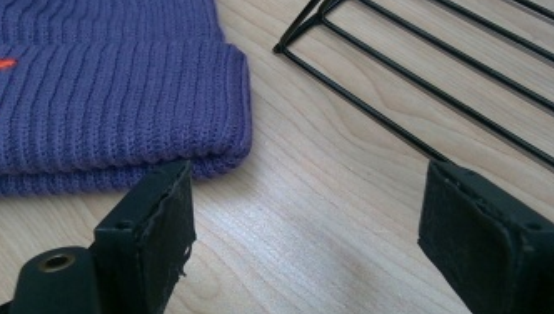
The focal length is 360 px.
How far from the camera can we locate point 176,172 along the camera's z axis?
94mm

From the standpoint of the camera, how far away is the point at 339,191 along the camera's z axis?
6.27 inches

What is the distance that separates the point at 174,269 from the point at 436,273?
106 mm

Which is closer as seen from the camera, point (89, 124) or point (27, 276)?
point (27, 276)

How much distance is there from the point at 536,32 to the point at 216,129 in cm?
19.2

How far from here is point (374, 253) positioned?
146 mm

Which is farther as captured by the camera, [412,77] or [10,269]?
[412,77]

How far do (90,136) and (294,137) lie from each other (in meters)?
0.087

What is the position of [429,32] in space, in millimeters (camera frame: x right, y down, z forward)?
(86, -70, 205)

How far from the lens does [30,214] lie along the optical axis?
0.501 ft

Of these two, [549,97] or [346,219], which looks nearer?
[346,219]

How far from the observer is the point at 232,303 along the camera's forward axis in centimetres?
13.7

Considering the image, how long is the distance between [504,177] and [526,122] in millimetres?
35

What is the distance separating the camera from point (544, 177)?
16.3 cm

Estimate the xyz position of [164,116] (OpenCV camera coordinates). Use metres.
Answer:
(-0.046, -0.017, 0.148)

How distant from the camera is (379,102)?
18.2 cm

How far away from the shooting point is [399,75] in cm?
19.1

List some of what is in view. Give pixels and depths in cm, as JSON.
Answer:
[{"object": "beanie", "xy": [74, 67], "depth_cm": 16.4}]
